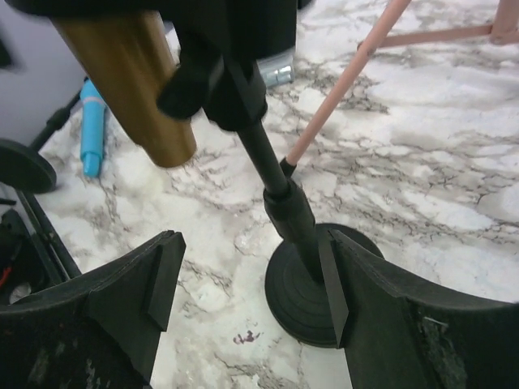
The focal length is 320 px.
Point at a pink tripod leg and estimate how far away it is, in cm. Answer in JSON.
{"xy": [383, 27], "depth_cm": 25.5}
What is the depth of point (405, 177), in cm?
31.7
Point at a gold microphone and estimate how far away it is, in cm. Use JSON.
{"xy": [123, 53], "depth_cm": 10.4}
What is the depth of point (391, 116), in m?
0.364
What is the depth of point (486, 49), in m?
0.372
